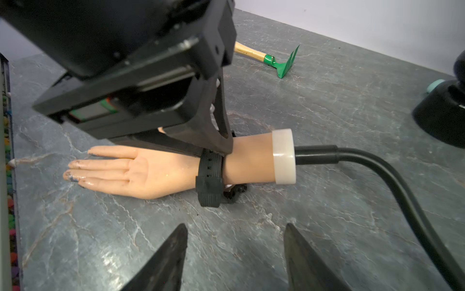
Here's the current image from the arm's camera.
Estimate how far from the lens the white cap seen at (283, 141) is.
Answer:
Roughly 13.9 centimeters
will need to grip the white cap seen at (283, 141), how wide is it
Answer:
Roughly 1.7 centimeters
